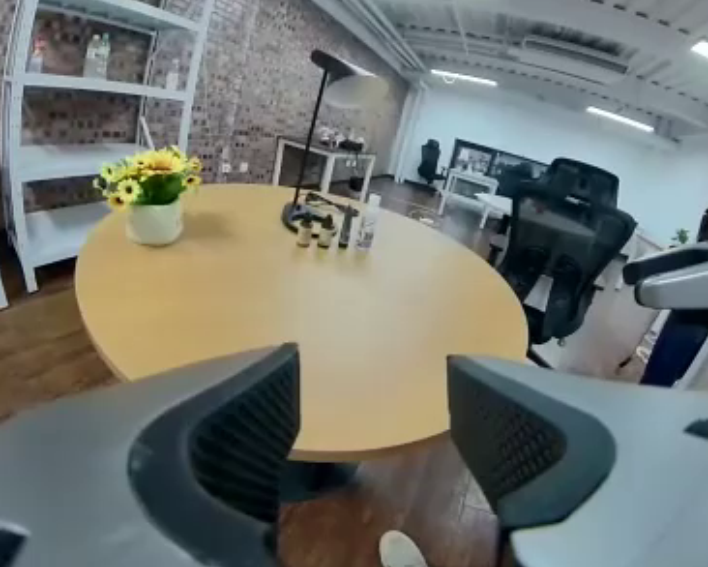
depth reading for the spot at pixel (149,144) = 1.69 meters.
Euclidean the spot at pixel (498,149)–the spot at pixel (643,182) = 2.90 meters.
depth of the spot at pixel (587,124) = 3.80 meters.
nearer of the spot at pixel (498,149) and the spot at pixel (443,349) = The spot at pixel (443,349).
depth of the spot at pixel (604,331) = 2.15 meters.
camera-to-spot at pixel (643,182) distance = 3.73 meters.
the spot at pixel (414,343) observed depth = 0.47 meters.
